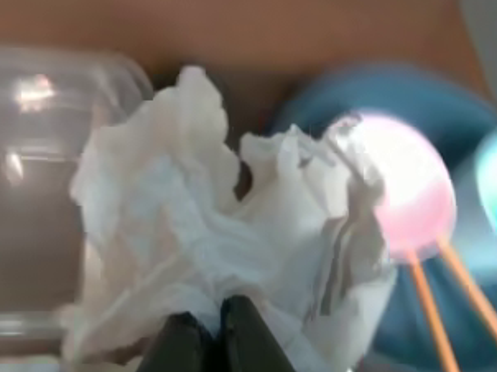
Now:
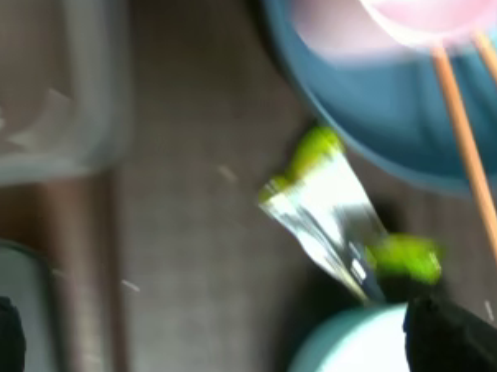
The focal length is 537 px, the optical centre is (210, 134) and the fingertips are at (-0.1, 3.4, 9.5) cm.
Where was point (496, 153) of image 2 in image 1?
[472, 352]
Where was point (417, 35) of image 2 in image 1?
[395, 243]
